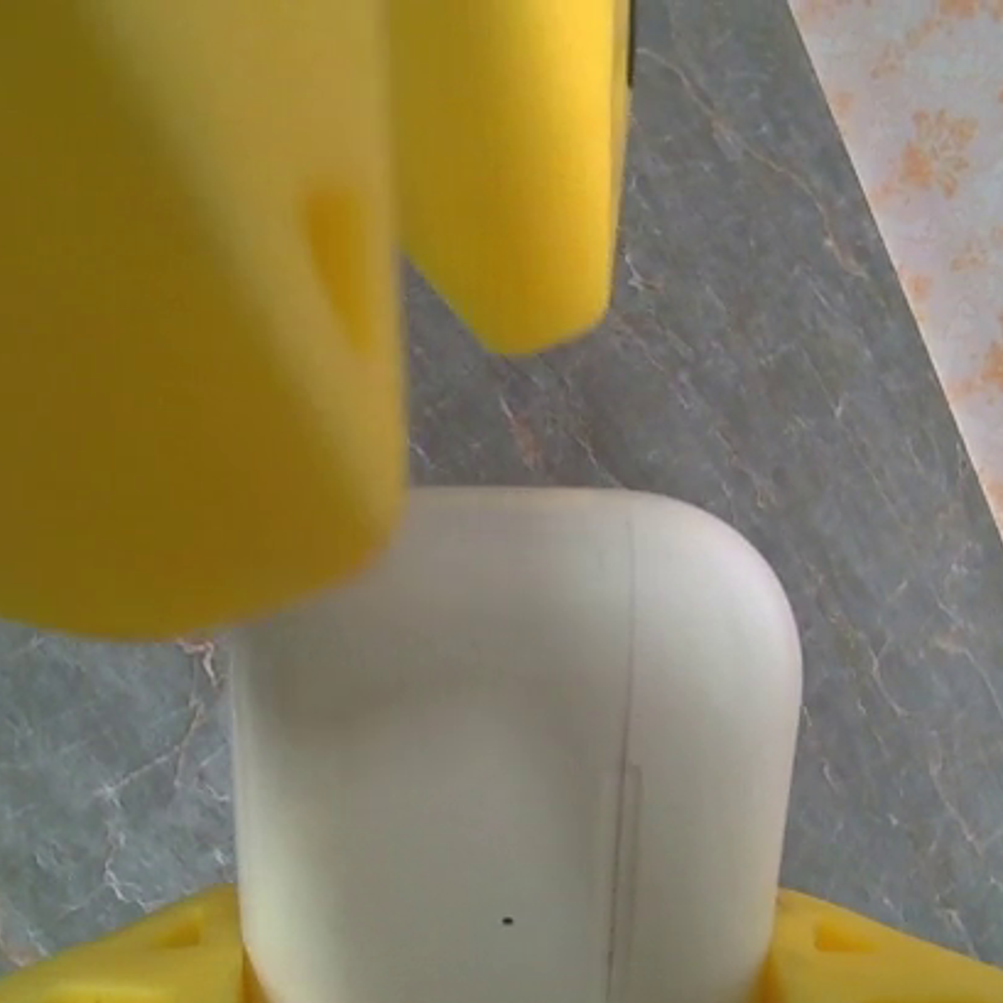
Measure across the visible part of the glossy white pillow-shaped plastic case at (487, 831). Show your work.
True span ≈ 4.2 cm
Edges: (239, 831), (783, 831)
Span in the image = 783 - 239 = 544 px
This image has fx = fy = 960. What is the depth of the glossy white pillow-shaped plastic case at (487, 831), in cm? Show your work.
Distance = focal length · true span / span in the image = 960 · 4.2 / 544 = 7.4 cm
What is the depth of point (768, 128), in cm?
57.6
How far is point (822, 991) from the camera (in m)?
0.071
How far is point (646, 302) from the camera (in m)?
0.473
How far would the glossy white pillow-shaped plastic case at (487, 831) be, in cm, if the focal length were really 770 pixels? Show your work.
Distance = focal length · true span / span in the image = 770 · 4.2 / 544 = 5.9 cm
